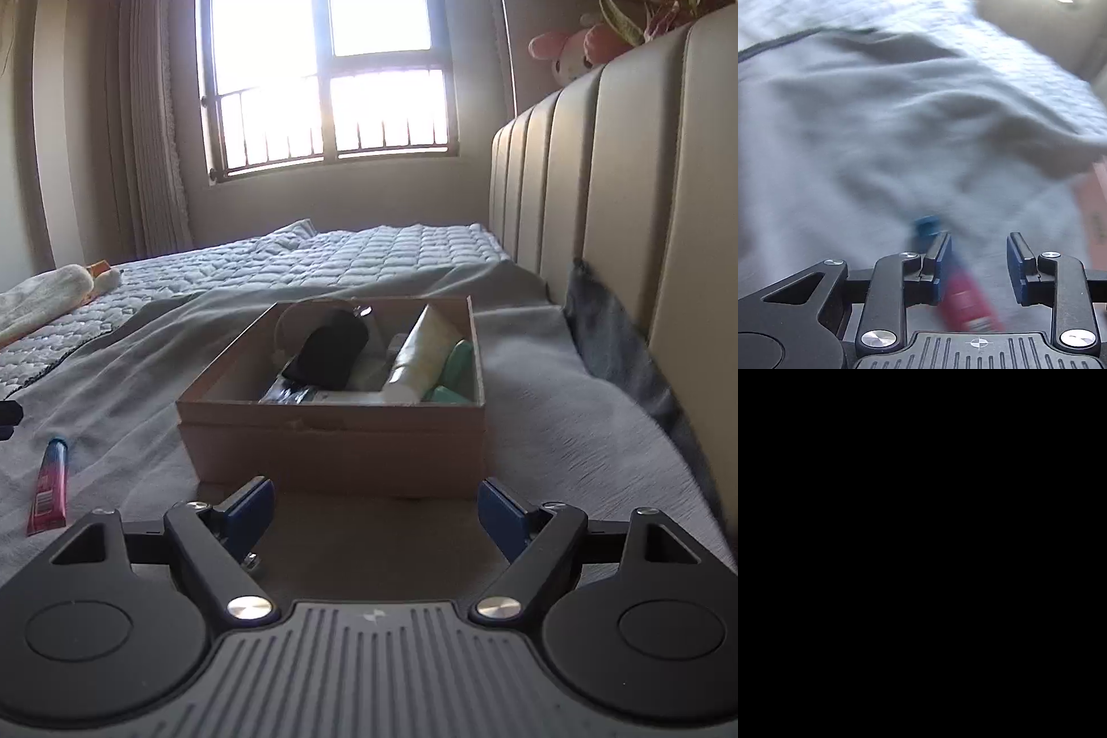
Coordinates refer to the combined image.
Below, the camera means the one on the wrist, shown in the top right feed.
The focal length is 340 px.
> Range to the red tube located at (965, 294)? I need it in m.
approx. 0.210 m
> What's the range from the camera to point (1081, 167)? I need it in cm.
approx. 45.0 cm
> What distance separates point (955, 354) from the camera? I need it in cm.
approx. 5.9 cm
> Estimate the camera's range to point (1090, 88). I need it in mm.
approx. 1221 mm
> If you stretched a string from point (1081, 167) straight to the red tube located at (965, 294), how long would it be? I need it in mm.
approx. 327 mm
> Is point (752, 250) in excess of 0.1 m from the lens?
yes
